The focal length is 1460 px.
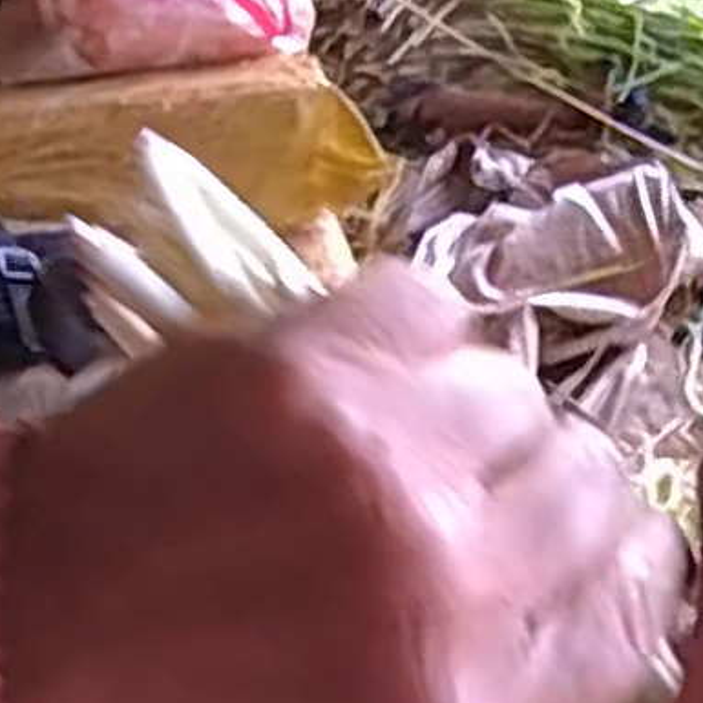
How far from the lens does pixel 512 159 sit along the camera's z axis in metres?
1.54

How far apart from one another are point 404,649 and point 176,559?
40 mm

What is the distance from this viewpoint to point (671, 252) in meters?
1.38

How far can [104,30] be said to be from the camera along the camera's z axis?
45.88 inches

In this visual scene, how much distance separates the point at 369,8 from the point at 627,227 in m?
0.41

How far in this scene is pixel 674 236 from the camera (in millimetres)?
1396

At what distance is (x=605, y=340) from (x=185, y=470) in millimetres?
1095

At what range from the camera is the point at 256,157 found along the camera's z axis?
120.2cm

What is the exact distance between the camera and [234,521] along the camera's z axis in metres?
0.23

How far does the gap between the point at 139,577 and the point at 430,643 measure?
0.05 meters

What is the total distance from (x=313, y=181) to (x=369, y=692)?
1.02 metres

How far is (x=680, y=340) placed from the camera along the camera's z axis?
1.42 m

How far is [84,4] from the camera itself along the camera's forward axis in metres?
1.17

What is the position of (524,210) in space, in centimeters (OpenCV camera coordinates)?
(17.4, -14.1, 145.6)

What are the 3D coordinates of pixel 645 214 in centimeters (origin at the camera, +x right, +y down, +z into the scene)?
(28.5, -13.3, 140.9)

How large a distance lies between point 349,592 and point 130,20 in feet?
3.30

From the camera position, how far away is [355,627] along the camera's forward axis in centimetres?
22.8

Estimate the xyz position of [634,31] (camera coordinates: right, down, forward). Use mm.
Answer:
(325, -365, 1643)
